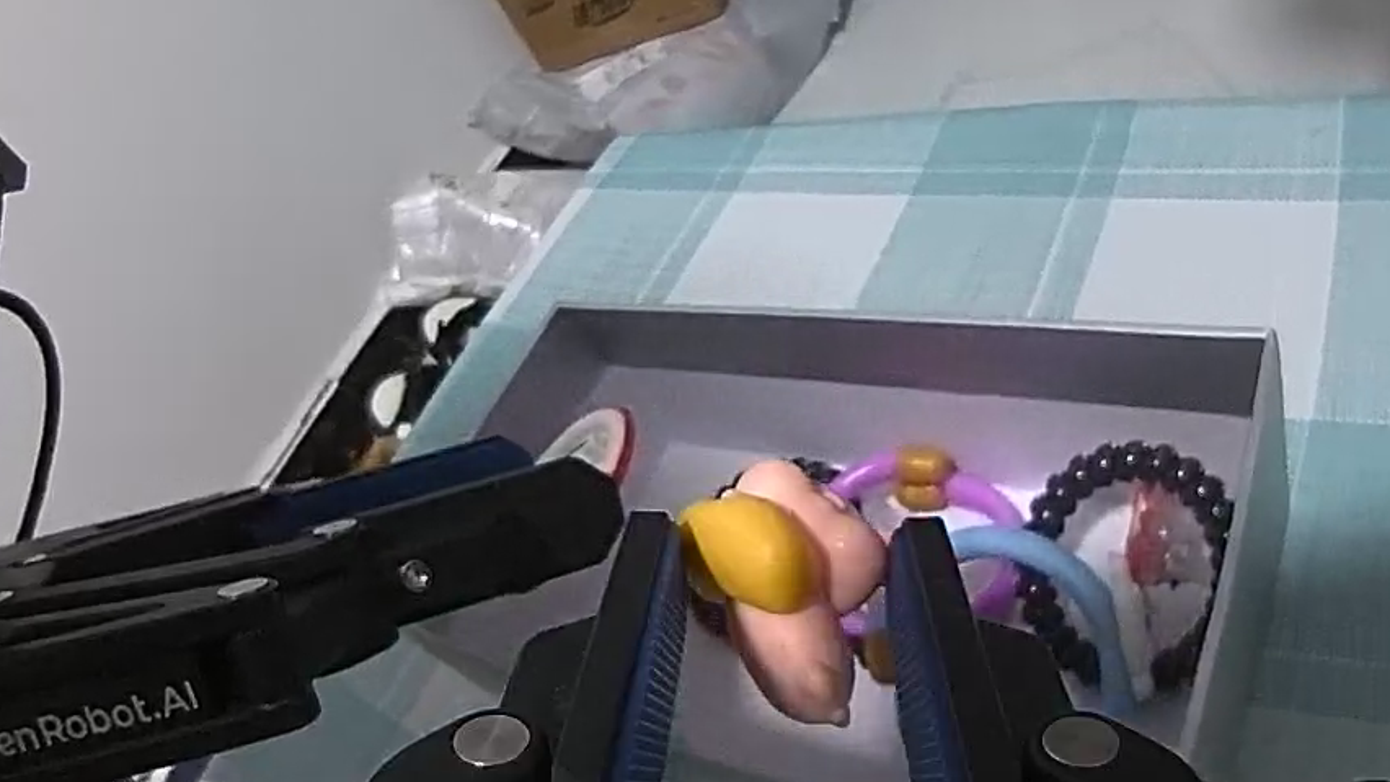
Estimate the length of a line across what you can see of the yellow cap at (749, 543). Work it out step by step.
True size ≈ 1.4 cm
Opposite edges: (738, 493), (766, 611)
Apparent size = sqrt((766 - 738)^2 + (611 - 493)^2) = 121 px
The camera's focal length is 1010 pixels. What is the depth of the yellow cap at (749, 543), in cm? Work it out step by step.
Distance from the camera = focal length * true size / apparent size = 1010 * 1.4 / 121 = 11.7 cm
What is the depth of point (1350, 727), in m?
0.162
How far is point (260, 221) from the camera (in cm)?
102.1
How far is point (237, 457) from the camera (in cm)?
100.7
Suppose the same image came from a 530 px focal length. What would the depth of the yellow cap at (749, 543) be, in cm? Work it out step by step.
Distance from the camera = focal length * true size / apparent size = 530 * 1.4 / 121 = 6.1 cm
